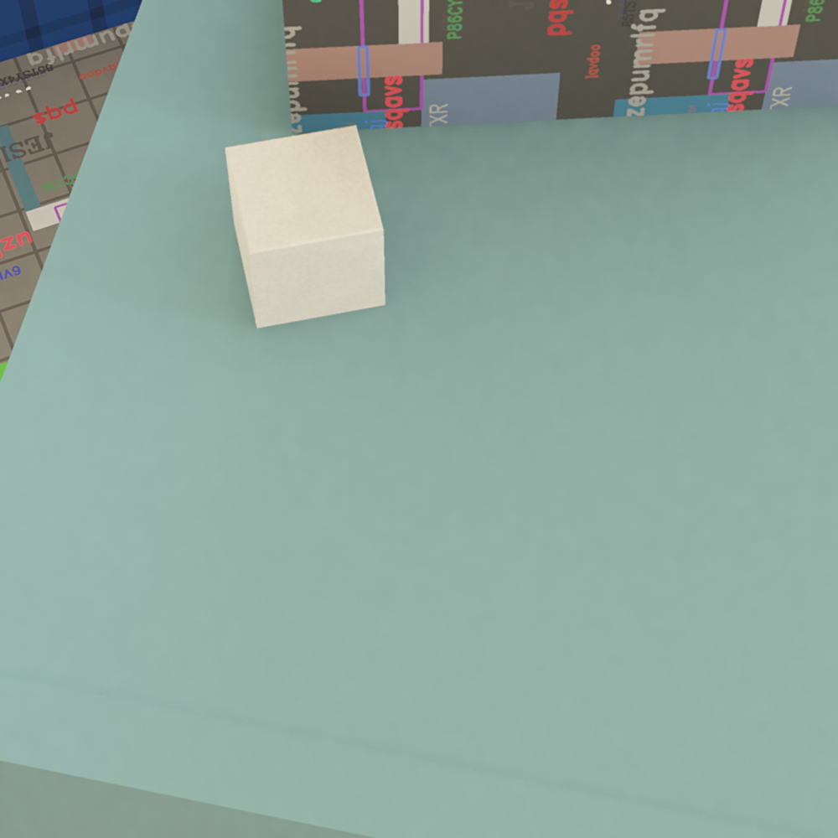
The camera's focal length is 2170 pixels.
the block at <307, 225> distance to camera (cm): 39.7
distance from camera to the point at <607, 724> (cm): 37.3
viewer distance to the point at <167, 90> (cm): 44.5
